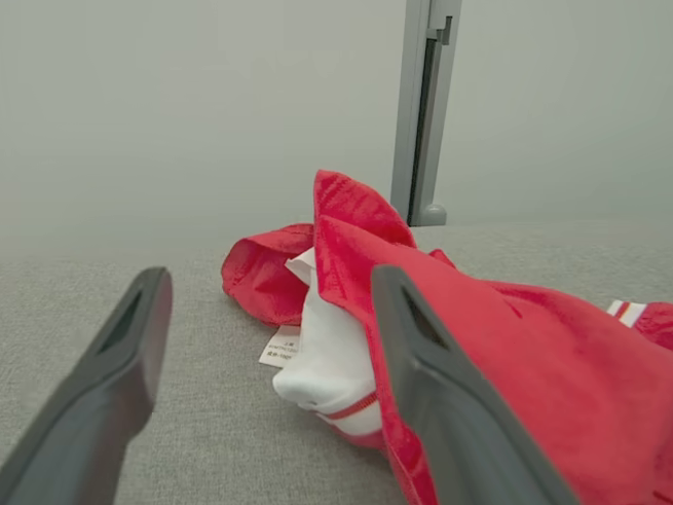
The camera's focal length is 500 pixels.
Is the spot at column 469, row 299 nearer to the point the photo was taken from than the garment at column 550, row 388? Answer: no
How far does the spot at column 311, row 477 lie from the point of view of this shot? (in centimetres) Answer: The depth is 21.5 centimetres.
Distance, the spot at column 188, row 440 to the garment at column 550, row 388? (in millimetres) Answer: About 156 millimetres, straight-line.
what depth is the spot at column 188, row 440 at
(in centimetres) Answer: Maybe 23.0 centimetres.
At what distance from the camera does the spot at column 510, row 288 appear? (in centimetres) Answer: Around 29.6 centimetres.
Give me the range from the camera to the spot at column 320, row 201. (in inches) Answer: 10.6 inches from the camera.
